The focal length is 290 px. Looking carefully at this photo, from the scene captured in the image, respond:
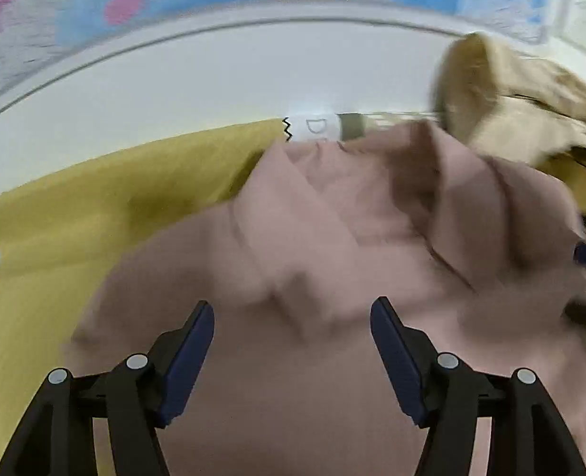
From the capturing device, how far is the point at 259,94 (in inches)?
8.59

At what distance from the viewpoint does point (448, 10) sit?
166 millimetres

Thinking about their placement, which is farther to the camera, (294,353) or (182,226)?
(182,226)

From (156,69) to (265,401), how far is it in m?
0.23

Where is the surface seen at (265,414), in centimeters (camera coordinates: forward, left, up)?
(13.5, 1.4, -9.3)

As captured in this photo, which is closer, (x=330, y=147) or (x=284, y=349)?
(x=284, y=349)

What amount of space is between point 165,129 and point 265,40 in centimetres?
11.3

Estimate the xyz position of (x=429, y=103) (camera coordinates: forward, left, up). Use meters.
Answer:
(0.249, -0.137, 0.133)

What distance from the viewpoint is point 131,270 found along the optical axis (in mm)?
171

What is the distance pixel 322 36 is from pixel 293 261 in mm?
169

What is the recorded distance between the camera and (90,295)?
0.679ft

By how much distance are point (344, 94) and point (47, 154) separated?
28.5cm

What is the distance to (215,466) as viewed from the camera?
121 mm

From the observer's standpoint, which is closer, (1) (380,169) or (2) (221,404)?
(2) (221,404)

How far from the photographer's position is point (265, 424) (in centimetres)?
13.3

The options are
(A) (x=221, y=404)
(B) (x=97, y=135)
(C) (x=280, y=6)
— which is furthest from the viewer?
(B) (x=97, y=135)

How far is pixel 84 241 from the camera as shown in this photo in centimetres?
25.1

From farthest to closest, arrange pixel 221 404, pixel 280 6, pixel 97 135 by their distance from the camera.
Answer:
pixel 97 135
pixel 280 6
pixel 221 404

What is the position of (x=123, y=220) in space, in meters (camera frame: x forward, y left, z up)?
(0.255, 0.167, 0.016)

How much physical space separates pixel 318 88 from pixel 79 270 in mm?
274

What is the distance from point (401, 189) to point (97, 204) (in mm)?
281

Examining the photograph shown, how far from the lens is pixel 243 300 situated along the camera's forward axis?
6.73 inches

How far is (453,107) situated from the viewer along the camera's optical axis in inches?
9.71
